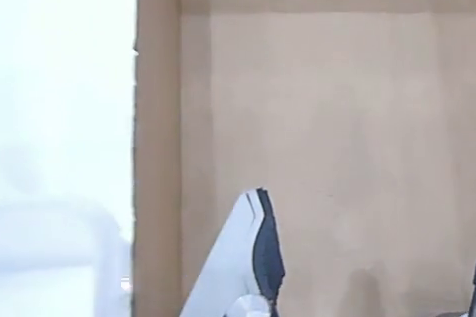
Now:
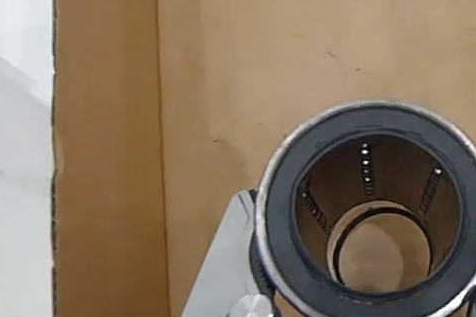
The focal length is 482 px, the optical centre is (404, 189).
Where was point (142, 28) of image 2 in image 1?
[170, 158]
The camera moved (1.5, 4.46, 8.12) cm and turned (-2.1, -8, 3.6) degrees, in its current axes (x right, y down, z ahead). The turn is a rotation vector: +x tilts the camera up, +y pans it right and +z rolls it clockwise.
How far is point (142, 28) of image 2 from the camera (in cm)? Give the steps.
Match in image 1: (170, 158)
Lens distortion: small
Corrected for the turn = (170, 158) rotated by (2.1, 8, -3.6) degrees = (246, 154)
Parallax in y = 154 - 28 = 126 px
Pixels from centre = 154 - 189 = -35 px
Depth = (focal length · move down - pixels from centre · move ahead) / parallax = (482 · 4.46 - (-35) · 8.12) / 126 = (2149.72 - (-284.2)) / 126 = 2433.92 / 126 = 19.3 cm
